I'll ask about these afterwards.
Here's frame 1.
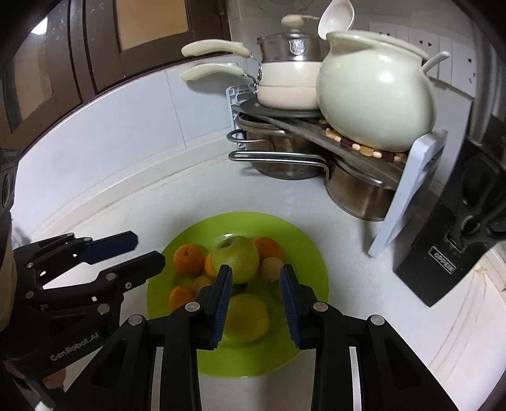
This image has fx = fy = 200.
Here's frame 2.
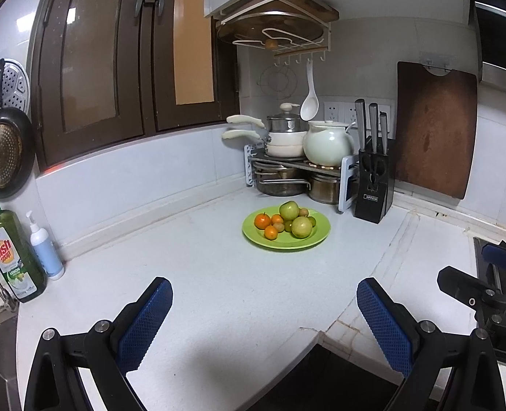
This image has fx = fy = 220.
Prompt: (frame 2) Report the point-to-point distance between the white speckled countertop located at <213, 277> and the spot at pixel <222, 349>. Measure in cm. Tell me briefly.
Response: About 16.8 cm.

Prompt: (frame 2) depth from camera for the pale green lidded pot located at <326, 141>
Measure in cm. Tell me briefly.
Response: Close to 58.4 cm.

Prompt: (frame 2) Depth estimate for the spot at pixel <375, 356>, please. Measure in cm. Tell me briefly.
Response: Depth: 22.6 cm.

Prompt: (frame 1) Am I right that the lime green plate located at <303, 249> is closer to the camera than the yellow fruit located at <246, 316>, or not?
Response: nope

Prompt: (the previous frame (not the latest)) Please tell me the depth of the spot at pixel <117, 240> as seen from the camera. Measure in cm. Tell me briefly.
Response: Looks like 13.5 cm.

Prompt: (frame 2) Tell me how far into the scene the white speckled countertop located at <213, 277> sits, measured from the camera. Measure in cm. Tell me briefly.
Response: Approximately 42.2 cm.

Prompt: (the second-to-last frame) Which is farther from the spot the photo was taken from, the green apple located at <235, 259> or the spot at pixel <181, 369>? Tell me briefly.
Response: That's the green apple located at <235, 259>.

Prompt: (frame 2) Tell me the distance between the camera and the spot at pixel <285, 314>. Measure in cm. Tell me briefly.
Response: Around 32.5 cm.

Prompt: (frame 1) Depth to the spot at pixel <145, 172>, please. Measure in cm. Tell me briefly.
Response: Looks like 39.4 cm.

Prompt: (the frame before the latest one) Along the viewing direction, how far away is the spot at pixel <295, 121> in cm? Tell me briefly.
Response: Close to 26.0 cm.

